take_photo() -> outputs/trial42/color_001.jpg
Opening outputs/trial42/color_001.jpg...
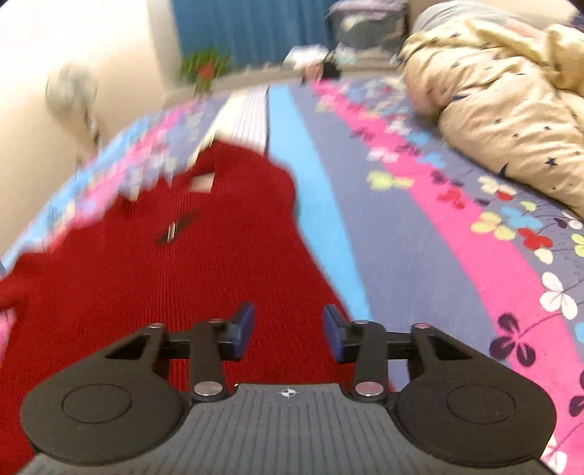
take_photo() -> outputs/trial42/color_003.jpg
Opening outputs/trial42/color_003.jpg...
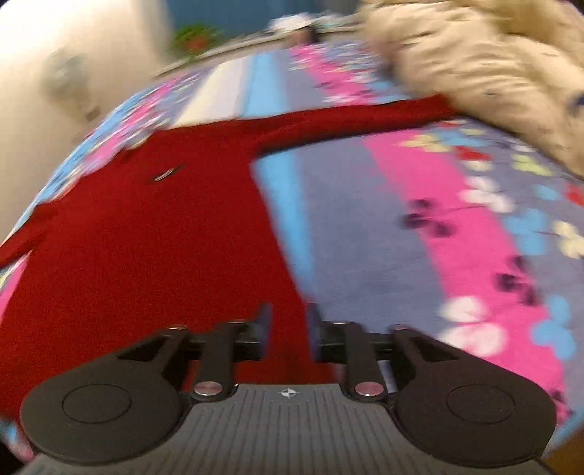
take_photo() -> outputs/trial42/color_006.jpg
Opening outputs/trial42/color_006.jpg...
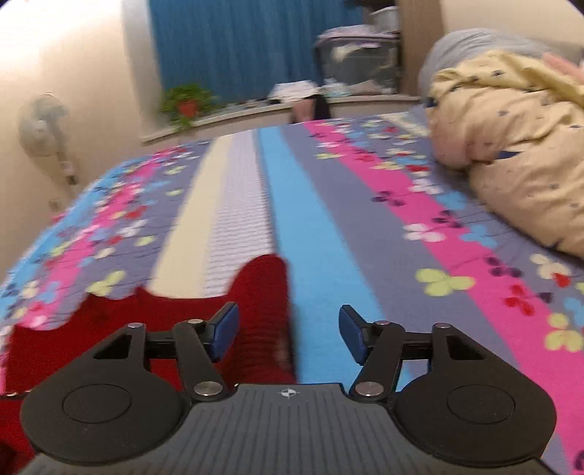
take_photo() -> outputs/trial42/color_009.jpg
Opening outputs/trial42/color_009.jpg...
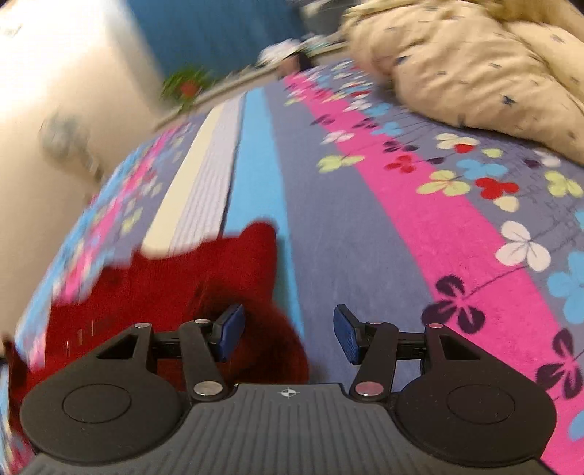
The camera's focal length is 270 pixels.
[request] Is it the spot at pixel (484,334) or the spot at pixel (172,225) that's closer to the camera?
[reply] The spot at pixel (484,334) is the nearer one.
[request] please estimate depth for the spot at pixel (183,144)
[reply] The spot at pixel (183,144) sits about 38.3 inches away.
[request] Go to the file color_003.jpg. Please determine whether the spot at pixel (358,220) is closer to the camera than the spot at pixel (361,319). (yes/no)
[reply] no
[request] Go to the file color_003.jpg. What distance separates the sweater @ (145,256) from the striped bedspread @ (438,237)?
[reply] Close to 13.1 inches.
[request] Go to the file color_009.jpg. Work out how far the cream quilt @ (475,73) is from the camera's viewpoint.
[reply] Roughly 12.2 inches from the viewpoint.
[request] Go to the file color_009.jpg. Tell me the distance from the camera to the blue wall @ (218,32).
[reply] Approximately 72.6 inches.
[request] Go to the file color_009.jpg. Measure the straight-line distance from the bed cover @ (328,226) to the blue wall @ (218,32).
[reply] Straight line: 98.0 inches.
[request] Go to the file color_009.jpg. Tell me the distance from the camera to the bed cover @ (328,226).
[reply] Looks like 13.3 inches.
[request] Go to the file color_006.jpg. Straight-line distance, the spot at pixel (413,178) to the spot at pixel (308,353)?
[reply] Somewhere around 19.8 inches.
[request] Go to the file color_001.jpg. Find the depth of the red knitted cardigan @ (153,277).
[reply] 11.7 inches or so.
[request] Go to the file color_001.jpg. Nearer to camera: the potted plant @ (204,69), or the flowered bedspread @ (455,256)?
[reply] The flowered bedspread is closest.
